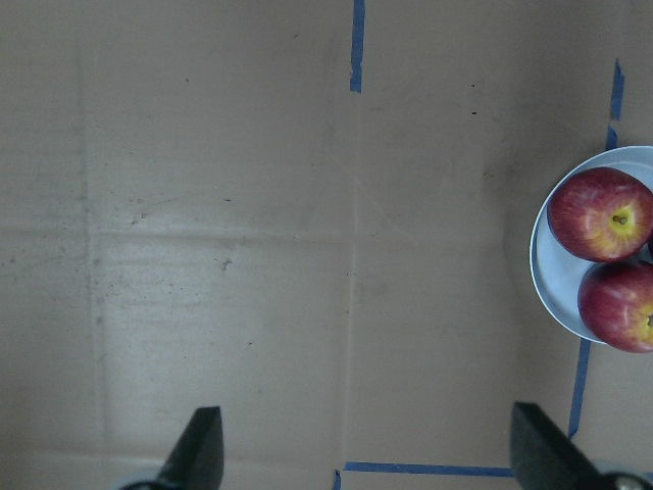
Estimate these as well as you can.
<question>Camera view: the apple at (599, 213) left or right of the gripper?</question>
<answer>Right</answer>
<question>Measure the sideways offset of the plate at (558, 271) from the jaws. No need to be exact. Don't use digits.</question>
<answer>Right two hundred five millimetres</answer>
<question>Question for the scene: gripper goes 120 millimetres ahead in its facing direction — is the plate still beyond it? (yes/no)</question>
<answer>Yes</answer>
